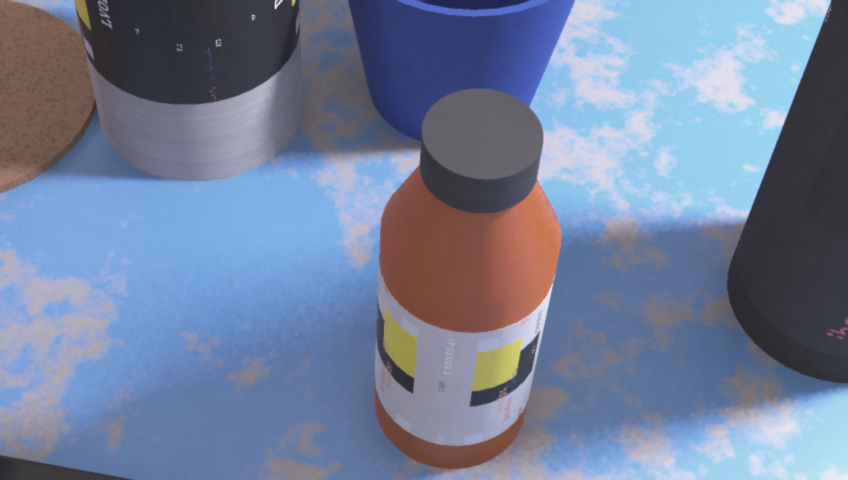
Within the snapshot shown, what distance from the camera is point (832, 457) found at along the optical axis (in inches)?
16.41

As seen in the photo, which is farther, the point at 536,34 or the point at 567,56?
the point at 567,56

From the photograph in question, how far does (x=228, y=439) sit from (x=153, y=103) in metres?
0.117

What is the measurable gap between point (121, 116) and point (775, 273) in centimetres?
22.7

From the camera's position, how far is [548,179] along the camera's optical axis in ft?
1.583

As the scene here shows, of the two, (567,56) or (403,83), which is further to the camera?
(567,56)

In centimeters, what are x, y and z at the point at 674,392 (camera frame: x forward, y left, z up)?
(42.9, -8.2, -5.0)

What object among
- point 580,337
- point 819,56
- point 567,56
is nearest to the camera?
point 819,56

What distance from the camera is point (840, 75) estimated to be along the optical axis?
355mm

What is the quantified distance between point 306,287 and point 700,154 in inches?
6.24

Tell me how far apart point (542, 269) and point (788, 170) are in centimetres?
9.7

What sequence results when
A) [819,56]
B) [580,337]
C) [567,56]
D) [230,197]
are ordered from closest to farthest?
[819,56], [580,337], [230,197], [567,56]

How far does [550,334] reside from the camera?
1.445 ft

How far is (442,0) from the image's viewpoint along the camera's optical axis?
516 millimetres

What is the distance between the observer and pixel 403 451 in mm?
409

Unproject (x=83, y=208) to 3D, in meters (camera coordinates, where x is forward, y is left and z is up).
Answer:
(0.464, 0.120, 0.011)

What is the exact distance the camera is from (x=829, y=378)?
0.433 metres

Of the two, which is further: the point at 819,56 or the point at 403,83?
the point at 403,83

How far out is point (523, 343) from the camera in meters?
0.363

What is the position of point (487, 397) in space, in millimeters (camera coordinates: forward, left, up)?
(376, -18, -45)

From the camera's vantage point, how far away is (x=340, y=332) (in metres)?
0.437

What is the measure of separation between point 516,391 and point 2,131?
22.0 centimetres

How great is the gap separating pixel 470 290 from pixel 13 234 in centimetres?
19.6
